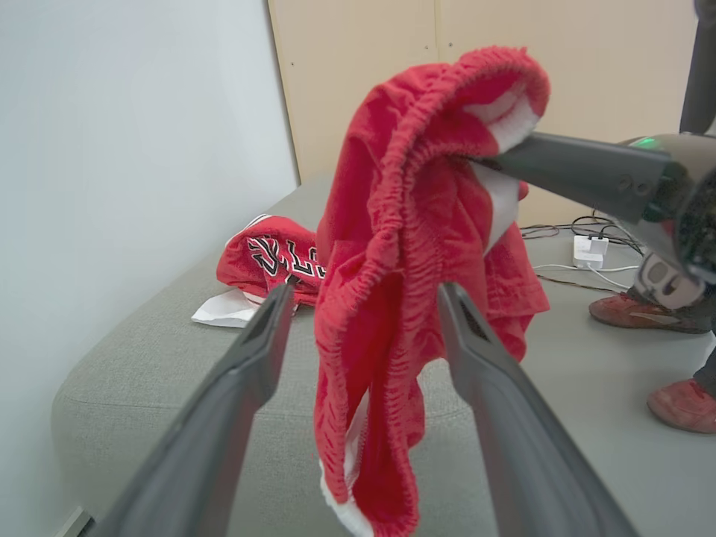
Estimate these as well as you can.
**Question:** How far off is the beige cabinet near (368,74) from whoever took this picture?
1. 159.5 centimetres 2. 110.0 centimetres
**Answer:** 2. 110.0 centimetres

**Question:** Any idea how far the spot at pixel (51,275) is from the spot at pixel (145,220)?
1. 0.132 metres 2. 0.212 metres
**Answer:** 2. 0.212 metres

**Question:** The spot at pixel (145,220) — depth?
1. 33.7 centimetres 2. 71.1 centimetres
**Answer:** 2. 71.1 centimetres

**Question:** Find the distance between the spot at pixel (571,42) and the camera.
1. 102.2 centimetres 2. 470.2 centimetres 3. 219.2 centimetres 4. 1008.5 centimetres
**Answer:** 1. 102.2 centimetres

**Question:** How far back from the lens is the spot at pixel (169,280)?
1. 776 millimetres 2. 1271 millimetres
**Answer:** 1. 776 millimetres

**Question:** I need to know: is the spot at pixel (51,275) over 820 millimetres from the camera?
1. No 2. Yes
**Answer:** 1. No

